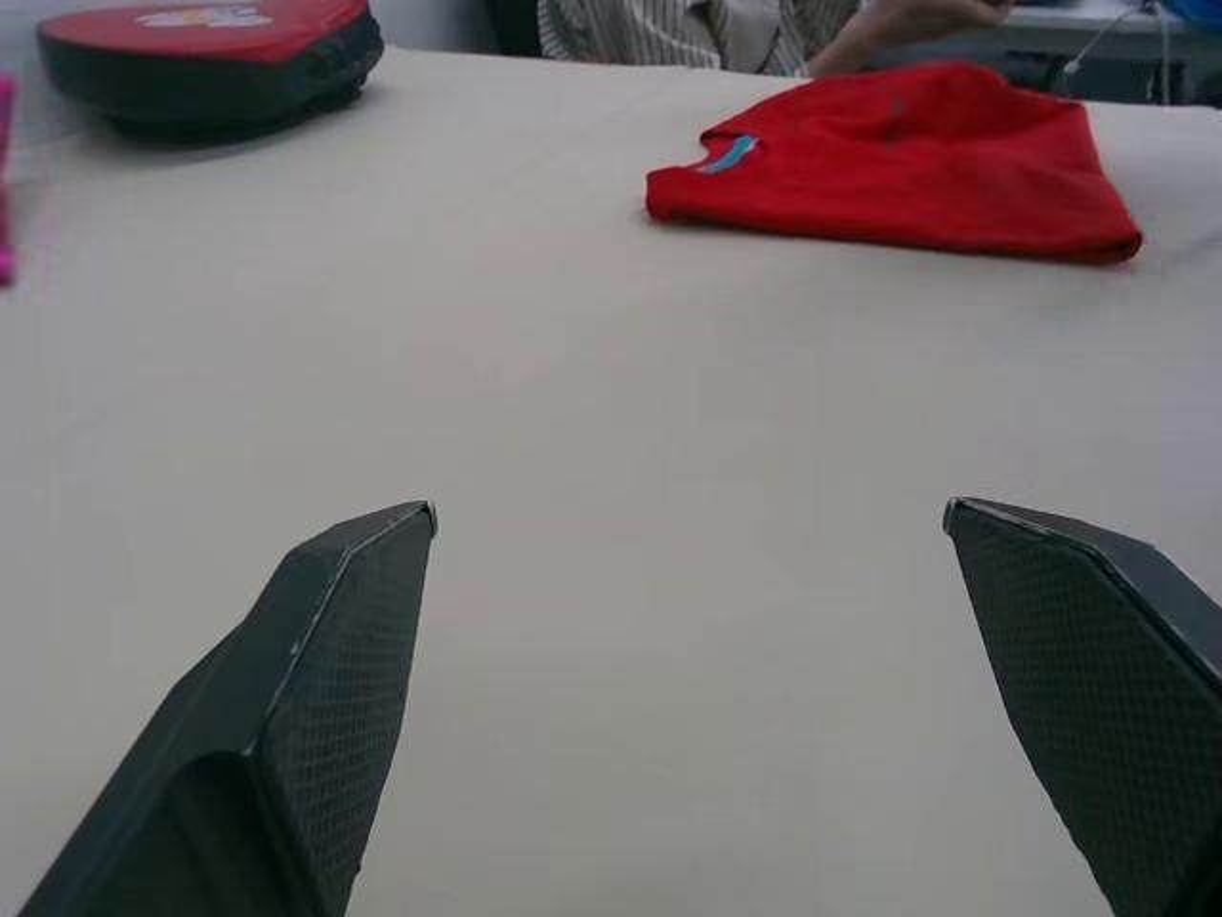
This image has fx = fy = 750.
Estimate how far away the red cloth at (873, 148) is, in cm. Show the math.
Physical span ~ 23.5 cm
Endpoints: (706, 132), (1100, 171)
Span in pixels = sqrt((1100 - 706)**2 + (171 - 132)**2) = 396 px
Distance from the camera = focal length * physical span / span in pixels = 750 * 23.5 / 396 = 44.5 cm
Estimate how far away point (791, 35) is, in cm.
97.3
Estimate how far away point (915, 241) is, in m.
0.362
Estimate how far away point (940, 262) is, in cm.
35.1
